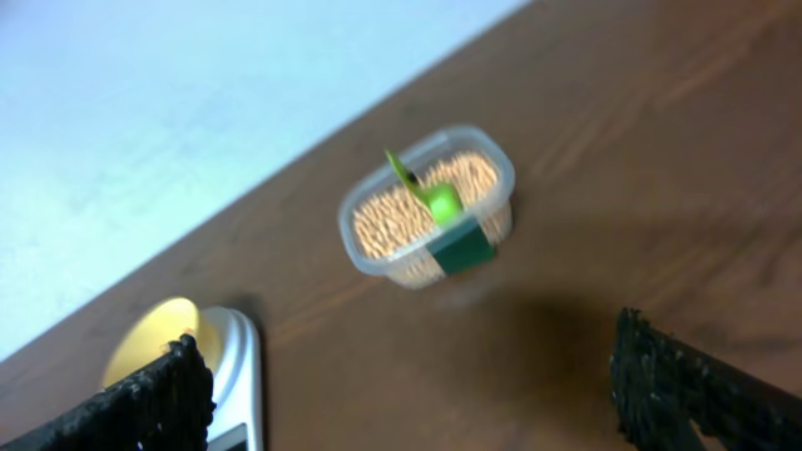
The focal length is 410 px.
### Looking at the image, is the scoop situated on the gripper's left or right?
right

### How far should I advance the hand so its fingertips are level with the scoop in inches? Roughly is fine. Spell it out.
eleven inches

